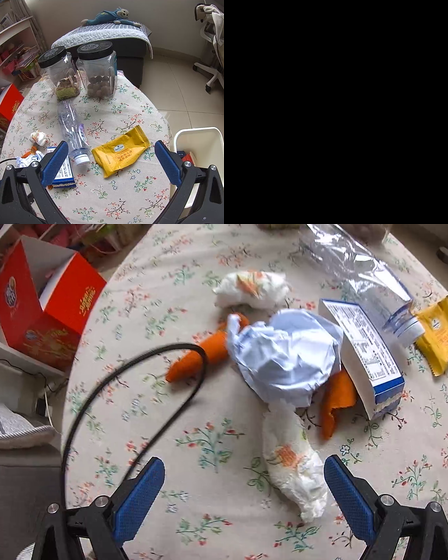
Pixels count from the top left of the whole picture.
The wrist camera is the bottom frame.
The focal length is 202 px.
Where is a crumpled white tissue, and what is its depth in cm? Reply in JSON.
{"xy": [293, 468], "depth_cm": 13.6}
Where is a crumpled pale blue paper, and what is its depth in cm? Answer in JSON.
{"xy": [287, 357], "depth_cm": 10.3}
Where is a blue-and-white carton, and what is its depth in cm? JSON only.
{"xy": [366, 351], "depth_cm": 13.1}
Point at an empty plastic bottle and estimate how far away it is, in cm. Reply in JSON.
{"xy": [353, 267], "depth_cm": 14.7}
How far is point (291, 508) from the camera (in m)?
0.147
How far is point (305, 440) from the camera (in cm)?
14.2
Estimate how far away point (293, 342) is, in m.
0.109
